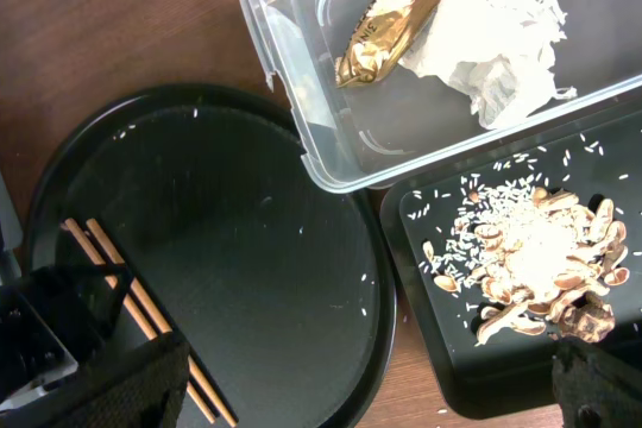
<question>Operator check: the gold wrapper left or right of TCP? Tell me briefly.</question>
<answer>right</answer>
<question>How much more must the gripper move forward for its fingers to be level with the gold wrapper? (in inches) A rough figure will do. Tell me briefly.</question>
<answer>The gold wrapper: 9 in.</answer>
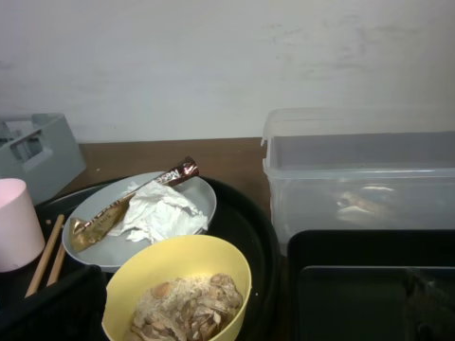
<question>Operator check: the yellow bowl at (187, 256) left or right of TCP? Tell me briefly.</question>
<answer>left</answer>
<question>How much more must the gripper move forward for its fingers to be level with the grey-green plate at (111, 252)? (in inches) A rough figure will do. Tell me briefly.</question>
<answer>The grey-green plate: 8 in.</answer>
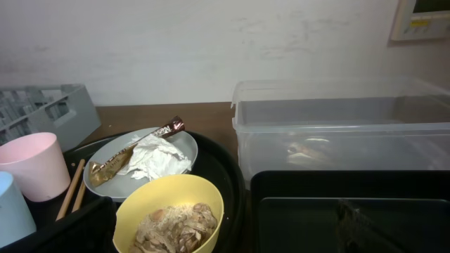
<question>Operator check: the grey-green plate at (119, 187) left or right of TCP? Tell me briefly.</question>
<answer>left</answer>
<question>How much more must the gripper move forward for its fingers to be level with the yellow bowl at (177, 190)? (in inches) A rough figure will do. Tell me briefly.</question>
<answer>The yellow bowl: 6 in.</answer>
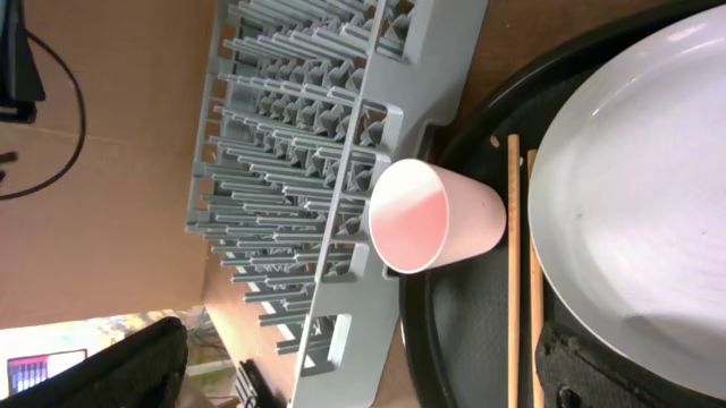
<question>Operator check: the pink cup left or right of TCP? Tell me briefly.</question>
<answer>right</answer>
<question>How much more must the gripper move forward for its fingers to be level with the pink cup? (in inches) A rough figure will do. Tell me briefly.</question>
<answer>The pink cup: 8 in.</answer>
